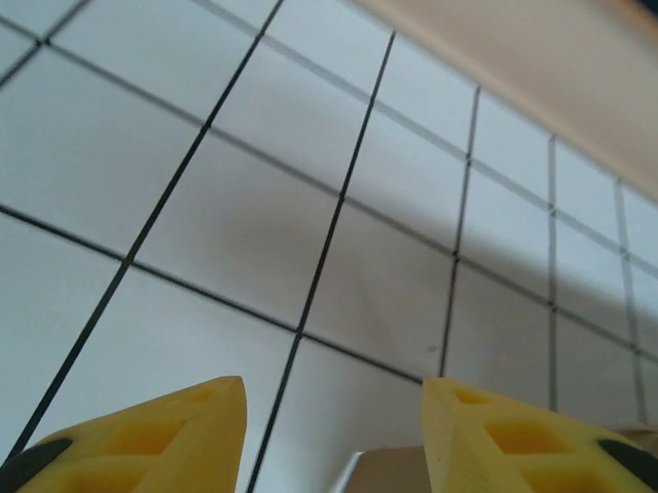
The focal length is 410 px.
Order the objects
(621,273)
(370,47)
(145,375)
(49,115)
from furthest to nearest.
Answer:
(621,273), (370,47), (49,115), (145,375)

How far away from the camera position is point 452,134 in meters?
0.357

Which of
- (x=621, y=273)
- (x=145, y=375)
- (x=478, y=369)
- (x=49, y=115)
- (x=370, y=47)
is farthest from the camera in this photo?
(x=621, y=273)

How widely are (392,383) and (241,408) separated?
173 millimetres

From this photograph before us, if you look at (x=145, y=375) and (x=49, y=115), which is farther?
(x=49, y=115)

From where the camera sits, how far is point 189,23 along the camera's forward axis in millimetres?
281

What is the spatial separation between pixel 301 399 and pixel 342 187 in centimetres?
14.2

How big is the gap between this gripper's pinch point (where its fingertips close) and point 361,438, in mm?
150

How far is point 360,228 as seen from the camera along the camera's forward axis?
277 mm

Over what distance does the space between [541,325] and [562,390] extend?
0.163ft

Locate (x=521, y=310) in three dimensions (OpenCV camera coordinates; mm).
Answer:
(151, 48, 313)

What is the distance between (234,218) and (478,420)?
0.196 metres

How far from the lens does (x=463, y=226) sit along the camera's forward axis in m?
0.320

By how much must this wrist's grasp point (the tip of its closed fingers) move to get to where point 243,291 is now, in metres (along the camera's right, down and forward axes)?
(-0.048, -0.010, 0.134)

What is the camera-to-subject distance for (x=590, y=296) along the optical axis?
0.355 m

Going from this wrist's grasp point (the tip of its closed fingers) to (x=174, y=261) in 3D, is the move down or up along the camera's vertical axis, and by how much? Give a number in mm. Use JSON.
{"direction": "up", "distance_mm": 27}

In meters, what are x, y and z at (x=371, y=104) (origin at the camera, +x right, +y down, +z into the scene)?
(0.036, -0.117, 0.327)

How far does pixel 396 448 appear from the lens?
231 millimetres

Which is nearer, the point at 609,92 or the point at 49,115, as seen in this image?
the point at 49,115

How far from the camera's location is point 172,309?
8.21 inches

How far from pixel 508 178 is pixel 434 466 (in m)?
0.334

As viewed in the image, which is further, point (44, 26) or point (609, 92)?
point (609, 92)

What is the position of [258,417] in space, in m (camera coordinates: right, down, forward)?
(-0.035, 0.086, 0.207)

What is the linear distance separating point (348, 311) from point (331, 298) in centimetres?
1.3

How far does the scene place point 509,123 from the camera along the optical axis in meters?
0.400

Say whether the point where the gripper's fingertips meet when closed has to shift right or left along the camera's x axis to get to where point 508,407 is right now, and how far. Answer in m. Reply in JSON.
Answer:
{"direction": "right", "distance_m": 0.032}

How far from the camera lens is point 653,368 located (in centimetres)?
35.5
